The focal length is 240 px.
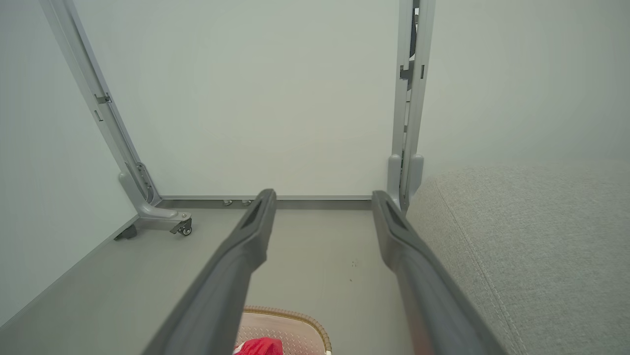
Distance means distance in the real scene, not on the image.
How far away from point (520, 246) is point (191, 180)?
0.986 meters

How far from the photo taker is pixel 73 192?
0.674 m

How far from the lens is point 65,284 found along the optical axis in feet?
2.438

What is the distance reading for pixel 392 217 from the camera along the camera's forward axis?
9.2cm

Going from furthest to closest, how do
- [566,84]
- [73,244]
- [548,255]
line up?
[73,244] → [566,84] → [548,255]

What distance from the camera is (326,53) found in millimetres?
662

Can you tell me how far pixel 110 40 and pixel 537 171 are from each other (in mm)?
1137

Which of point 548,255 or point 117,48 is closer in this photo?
point 548,255

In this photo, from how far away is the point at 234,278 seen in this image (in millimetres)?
70

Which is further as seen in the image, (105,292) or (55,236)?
(105,292)

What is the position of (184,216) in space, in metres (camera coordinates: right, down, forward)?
(-0.469, 0.143, 0.872)

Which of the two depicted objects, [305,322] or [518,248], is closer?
[518,248]

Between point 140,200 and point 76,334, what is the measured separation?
1.403 ft

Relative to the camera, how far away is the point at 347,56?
658 millimetres

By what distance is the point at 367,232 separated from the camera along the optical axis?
799 mm

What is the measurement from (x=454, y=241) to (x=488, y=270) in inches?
2.54

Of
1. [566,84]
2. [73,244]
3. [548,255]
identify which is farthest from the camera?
[73,244]

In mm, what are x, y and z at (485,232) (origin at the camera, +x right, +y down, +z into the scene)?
(223, 72, 307)

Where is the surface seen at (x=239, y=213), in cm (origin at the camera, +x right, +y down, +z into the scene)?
(-29.9, 14.5, 97.3)

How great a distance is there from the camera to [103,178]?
29.78 inches

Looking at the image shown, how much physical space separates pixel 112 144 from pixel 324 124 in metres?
0.705

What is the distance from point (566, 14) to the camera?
52.8cm

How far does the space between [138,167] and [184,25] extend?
562mm
